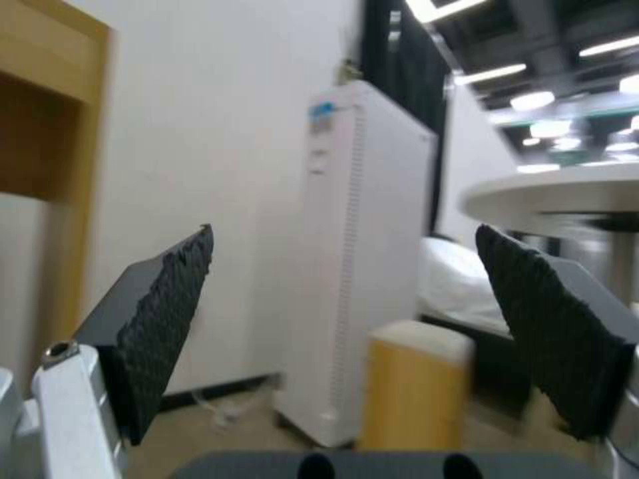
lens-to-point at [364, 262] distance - 3.8 ft
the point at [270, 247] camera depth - 5.4 ft
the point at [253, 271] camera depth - 5.1 ft
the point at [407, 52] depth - 7.7 ft
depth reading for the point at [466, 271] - 6.6 ft
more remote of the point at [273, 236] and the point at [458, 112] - The point at [458, 112]
